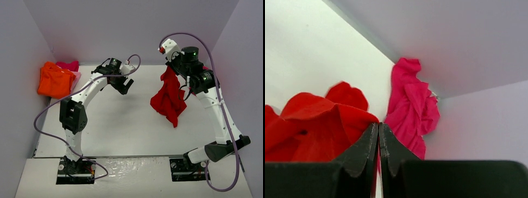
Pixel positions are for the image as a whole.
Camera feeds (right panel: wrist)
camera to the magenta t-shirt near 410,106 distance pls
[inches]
25.1 in
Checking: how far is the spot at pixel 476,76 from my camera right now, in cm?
64.7 cm
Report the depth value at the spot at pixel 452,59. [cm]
62.5 cm
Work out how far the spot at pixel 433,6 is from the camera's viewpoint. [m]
0.502 m
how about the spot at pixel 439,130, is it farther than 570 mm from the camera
Yes
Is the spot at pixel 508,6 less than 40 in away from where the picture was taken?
Yes
